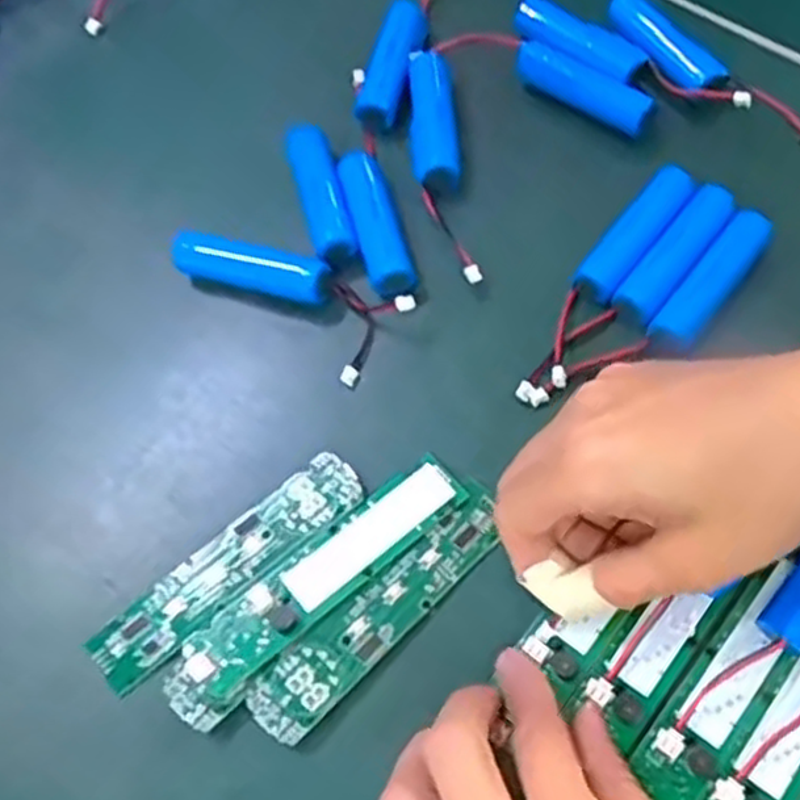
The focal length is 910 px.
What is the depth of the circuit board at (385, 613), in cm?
33.4
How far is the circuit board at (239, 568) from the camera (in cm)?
34.2
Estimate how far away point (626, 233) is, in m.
0.377
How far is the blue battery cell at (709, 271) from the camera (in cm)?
37.4
